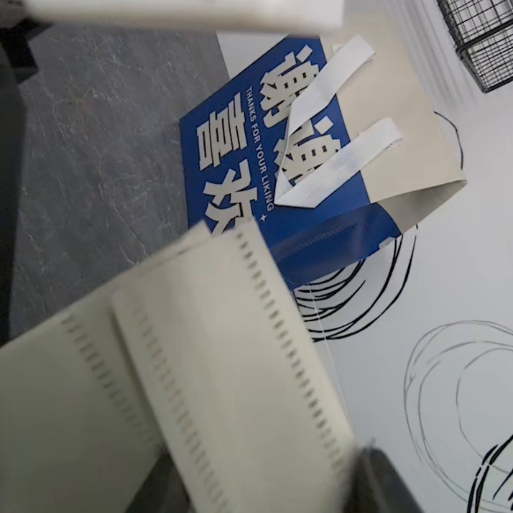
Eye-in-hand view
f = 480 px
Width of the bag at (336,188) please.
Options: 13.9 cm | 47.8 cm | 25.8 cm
25.8 cm
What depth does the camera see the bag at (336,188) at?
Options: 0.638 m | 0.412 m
0.412 m
